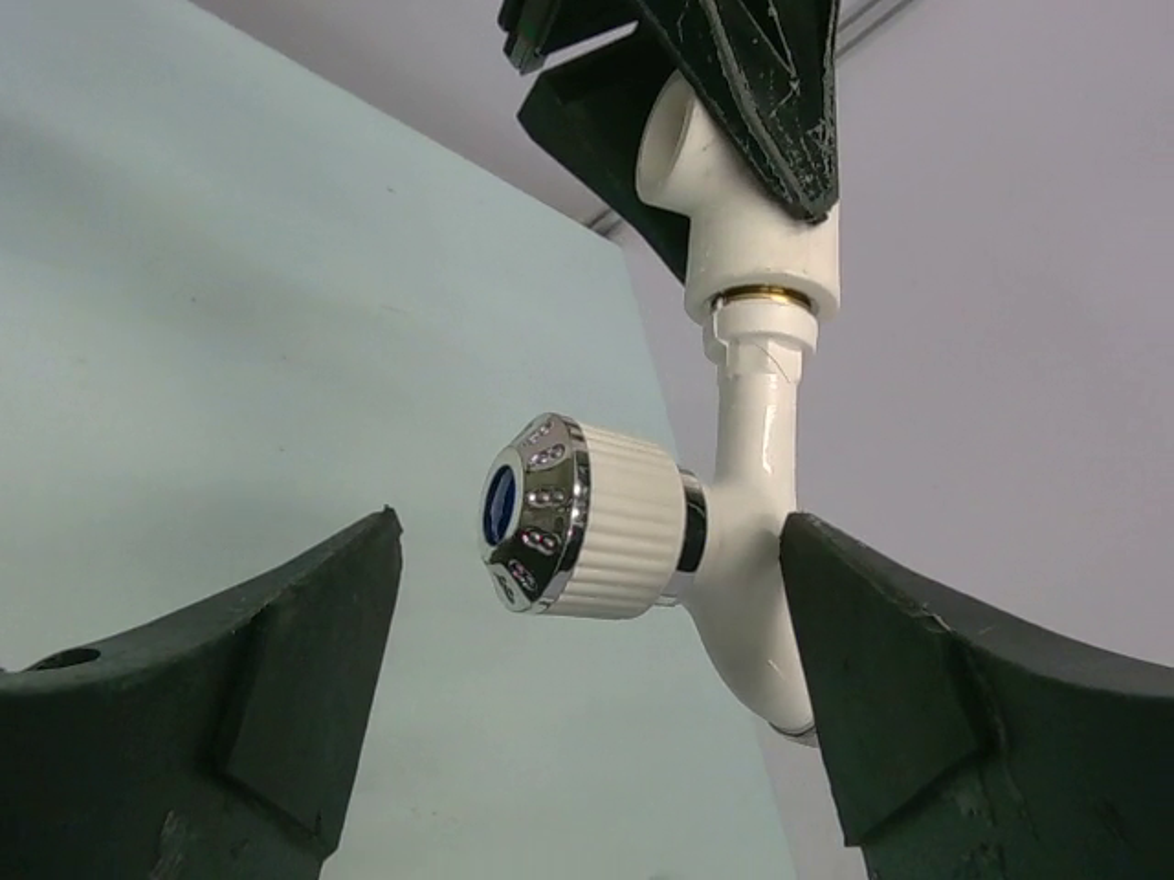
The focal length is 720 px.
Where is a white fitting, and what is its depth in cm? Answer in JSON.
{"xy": [747, 242], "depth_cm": 16.0}
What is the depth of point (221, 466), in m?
0.428
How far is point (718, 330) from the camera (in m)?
0.166
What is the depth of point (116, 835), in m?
0.065
